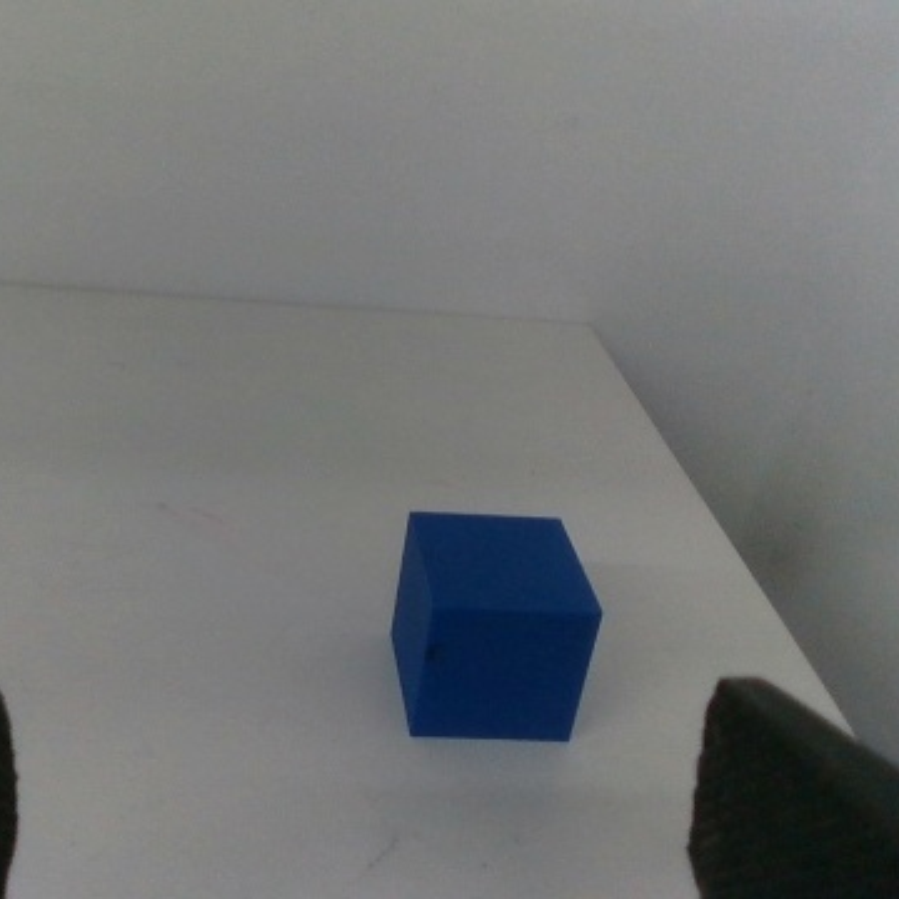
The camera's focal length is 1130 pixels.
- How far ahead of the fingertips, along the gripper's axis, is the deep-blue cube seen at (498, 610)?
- 185 mm.
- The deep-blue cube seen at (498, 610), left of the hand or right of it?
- Right.
